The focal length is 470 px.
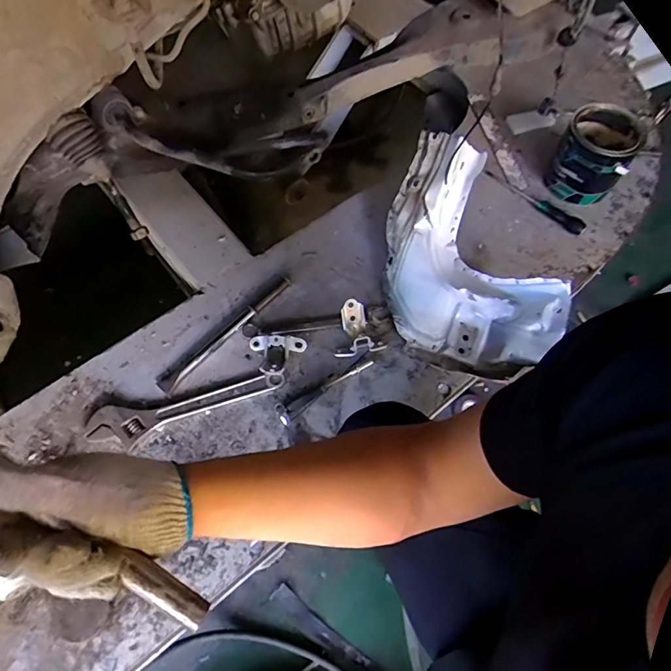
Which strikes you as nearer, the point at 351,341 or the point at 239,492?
the point at 239,492

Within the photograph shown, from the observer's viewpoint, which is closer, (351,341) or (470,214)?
(351,341)

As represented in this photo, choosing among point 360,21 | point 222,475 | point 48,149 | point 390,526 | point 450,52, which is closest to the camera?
point 222,475

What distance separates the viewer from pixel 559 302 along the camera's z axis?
891 mm

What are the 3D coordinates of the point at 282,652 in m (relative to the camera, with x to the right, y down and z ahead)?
(-0.127, 0.761, 1.135)

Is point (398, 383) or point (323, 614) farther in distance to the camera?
point (323, 614)

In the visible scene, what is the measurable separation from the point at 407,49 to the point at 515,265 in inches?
19.77

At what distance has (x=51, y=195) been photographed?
71.0cm

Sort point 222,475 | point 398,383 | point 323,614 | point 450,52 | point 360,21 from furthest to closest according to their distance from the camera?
point 360,21 > point 323,614 > point 398,383 > point 450,52 > point 222,475

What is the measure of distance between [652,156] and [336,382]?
0.96 metres

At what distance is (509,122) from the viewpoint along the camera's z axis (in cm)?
119.6

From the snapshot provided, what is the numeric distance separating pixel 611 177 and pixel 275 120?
0.76 meters

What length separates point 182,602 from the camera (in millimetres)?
356

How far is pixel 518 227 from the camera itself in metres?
1.07

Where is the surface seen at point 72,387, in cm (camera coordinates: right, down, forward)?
(-49.5, 9.8, 89.1)

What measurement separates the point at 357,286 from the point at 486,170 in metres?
0.45

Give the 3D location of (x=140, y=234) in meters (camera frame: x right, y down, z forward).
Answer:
(-0.282, -0.147, 0.685)

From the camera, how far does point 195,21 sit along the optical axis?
0.49 metres

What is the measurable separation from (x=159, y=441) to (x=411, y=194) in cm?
70.1

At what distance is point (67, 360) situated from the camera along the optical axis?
1.50m

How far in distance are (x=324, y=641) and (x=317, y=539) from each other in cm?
93.6

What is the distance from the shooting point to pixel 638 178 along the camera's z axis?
1.13m

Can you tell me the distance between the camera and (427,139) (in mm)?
1001
